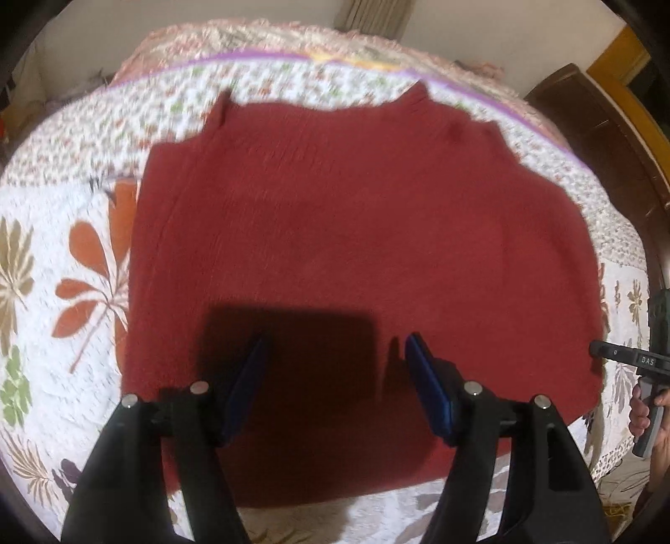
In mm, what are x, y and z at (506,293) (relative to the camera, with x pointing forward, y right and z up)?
(184, 145, -16)

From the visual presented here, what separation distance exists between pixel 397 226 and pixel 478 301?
8.5 cm

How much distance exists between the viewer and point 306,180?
0.165 m

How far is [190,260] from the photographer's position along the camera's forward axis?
0.437 feet

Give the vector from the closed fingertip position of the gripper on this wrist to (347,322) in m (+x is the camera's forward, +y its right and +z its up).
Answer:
(0.012, 0.006, 0.008)

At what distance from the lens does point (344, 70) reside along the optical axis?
0.208m

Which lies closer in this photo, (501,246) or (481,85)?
(501,246)

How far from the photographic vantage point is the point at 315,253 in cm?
15.3

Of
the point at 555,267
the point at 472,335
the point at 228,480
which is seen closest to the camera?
the point at 228,480

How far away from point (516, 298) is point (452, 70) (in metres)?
1.154

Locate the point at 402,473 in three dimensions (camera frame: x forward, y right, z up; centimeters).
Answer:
(12.6, 4.3, -12.9)

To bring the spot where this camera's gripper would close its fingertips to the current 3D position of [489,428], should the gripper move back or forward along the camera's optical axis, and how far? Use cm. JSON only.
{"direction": "back", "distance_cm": 7.5}

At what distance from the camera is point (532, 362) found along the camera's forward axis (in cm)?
17.7

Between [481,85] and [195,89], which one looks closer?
[195,89]

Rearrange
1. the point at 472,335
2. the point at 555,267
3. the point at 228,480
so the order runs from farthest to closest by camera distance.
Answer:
1. the point at 555,267
2. the point at 472,335
3. the point at 228,480

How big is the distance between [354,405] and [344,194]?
0.439ft

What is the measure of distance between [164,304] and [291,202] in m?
0.101

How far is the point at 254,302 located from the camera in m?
0.136

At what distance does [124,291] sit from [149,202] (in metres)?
0.061

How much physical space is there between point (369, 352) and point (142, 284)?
5.61 inches

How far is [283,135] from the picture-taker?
0.167m

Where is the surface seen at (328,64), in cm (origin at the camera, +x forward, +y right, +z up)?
(20.8, -0.9, 22.8)

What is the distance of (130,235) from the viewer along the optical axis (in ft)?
0.445

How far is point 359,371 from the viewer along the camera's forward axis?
0.136m

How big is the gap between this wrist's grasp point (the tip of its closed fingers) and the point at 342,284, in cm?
3.5

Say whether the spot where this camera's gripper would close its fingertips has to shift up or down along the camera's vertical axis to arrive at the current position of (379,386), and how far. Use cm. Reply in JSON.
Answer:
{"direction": "down", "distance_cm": 2.9}

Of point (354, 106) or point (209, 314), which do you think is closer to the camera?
point (209, 314)
